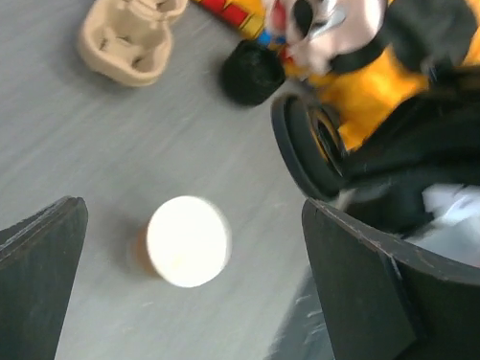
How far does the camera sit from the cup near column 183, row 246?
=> 0.368 metres
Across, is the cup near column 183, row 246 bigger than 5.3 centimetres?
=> yes
